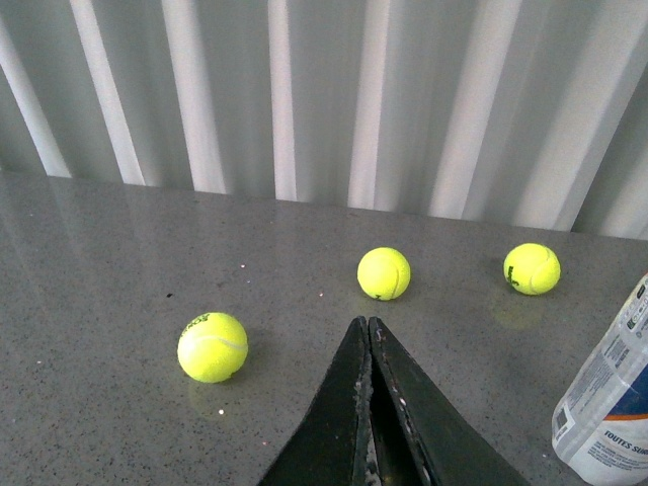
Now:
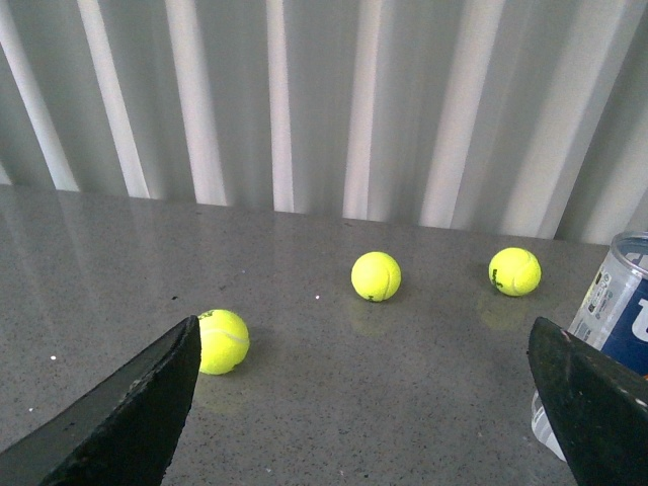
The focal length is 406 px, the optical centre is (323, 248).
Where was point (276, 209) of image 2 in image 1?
[278, 197]
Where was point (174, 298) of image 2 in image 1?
[169, 295]
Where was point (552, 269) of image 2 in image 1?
[570, 265]
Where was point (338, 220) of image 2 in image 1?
[343, 209]
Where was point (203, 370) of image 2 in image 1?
[198, 378]
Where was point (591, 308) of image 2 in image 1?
[631, 324]
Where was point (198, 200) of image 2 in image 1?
[196, 188]
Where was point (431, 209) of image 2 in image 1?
[442, 199]
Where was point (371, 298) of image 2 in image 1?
[378, 297]
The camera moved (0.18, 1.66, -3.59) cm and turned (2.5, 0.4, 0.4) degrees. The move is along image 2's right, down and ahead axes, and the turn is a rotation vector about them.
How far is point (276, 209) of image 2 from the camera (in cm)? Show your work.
Match in image 1: (278, 197)
Lens distortion: small
Corrected for the turn = (278, 197) rotated by (-2.5, -0.4, -0.4) degrees = (275, 215)
Parallax in y = 215 - 209 = 6 px, too small to triangulate
Depth ≈ 78.3 cm
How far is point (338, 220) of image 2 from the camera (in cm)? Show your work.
Match in image 1: (343, 209)
Lens distortion: small
Corrected for the turn = (343, 209) rotated by (-2.5, -0.4, -0.4) degrees = (340, 227)
Parallax in y = 227 - 220 = 7 px, too small to triangulate
Depth ≈ 77.2 cm
